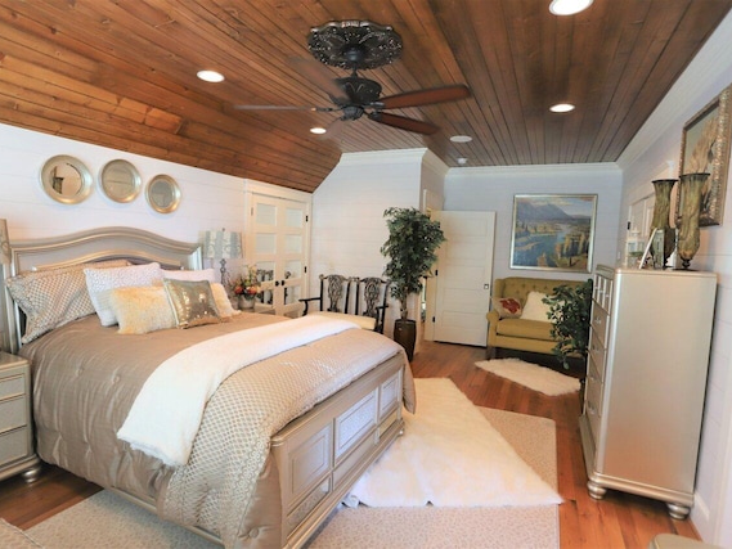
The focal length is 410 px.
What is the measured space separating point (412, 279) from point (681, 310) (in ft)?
9.15

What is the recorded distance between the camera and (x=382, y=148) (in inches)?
193

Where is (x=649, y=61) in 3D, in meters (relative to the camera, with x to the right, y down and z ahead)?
(1.68, -1.27, 2.44)

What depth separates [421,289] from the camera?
4863mm

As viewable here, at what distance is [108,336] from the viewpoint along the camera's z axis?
2.41 meters

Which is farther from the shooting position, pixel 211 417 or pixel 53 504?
pixel 53 504

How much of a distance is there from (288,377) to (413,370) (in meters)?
3.02

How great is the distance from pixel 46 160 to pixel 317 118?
2126mm

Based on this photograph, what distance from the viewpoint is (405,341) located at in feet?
15.6

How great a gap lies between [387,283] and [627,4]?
3621mm

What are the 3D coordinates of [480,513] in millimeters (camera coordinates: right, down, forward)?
(639, 1336, 2281)

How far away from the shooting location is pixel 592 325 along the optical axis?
3045mm

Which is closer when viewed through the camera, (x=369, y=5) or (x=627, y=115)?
(x=369, y=5)

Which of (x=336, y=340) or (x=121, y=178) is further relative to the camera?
(x=121, y=178)

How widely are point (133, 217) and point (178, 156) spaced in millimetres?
711

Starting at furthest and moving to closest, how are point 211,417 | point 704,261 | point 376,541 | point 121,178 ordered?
point 121,178
point 704,261
point 376,541
point 211,417

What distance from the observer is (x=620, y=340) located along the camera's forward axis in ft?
7.65

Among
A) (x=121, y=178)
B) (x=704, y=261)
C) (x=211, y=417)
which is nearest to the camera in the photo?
(x=211, y=417)

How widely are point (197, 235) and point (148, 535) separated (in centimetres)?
270

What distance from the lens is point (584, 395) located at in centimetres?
333

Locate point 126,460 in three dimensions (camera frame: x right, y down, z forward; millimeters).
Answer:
(-1199, 934, 2026)

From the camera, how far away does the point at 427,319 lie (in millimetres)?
6159

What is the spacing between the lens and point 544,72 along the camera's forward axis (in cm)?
264
